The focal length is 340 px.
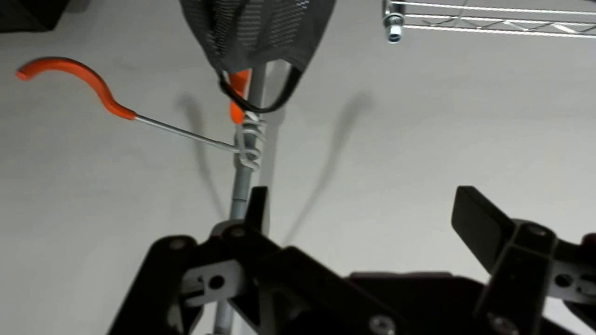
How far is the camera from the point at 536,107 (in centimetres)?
69.2

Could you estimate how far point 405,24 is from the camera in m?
0.436

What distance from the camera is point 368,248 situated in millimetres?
646

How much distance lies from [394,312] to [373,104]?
2.378 feet

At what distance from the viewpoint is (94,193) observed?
81.7 centimetres

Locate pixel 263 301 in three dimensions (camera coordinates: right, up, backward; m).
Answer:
(-0.011, -0.038, -0.098)

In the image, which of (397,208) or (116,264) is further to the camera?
(116,264)

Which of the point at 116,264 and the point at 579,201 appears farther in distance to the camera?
the point at 116,264

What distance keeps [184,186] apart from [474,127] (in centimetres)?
63.7

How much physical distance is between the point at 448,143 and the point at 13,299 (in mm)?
994

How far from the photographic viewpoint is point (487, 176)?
655 mm

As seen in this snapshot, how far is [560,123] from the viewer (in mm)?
669

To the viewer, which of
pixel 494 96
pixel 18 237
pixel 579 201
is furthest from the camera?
pixel 18 237

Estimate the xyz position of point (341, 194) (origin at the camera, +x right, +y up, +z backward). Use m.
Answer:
(0.083, -0.054, -0.698)

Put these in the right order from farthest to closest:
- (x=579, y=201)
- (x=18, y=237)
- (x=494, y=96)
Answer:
(x=18, y=237) → (x=494, y=96) → (x=579, y=201)

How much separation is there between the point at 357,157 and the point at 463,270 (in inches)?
11.40

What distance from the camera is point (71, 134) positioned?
90.8 centimetres

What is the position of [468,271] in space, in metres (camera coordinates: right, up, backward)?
(0.293, -0.181, -0.597)

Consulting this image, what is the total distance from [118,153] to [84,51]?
41.4cm

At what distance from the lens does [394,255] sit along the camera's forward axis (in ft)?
2.074

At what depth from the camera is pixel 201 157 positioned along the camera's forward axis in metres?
0.797

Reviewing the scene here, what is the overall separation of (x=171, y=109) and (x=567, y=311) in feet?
2.975

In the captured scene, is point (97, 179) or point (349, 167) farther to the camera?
point (97, 179)
